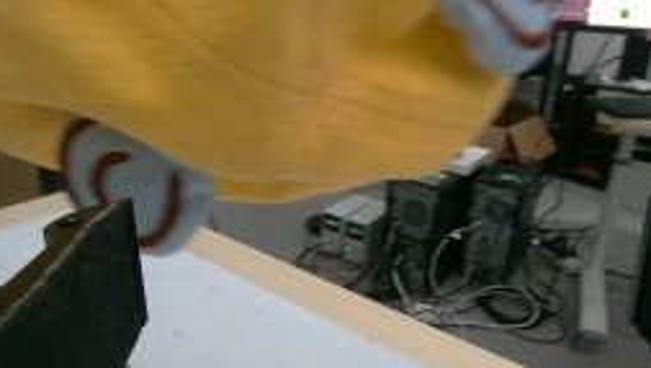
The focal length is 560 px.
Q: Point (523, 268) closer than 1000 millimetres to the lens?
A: No
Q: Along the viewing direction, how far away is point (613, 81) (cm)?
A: 154.3 centimetres
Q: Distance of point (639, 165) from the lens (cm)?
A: 164.0 centimetres
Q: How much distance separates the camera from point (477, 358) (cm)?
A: 44.0 centimetres
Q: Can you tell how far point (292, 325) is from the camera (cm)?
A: 44.6 centimetres
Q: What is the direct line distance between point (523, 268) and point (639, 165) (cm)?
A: 48.5 centimetres
